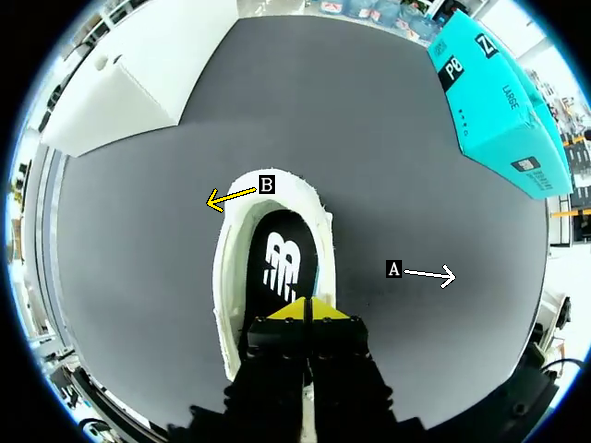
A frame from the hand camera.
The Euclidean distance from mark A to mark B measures 12.9 inches.
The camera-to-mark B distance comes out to 7.5 inches.
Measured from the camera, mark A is 8.3 inches away.
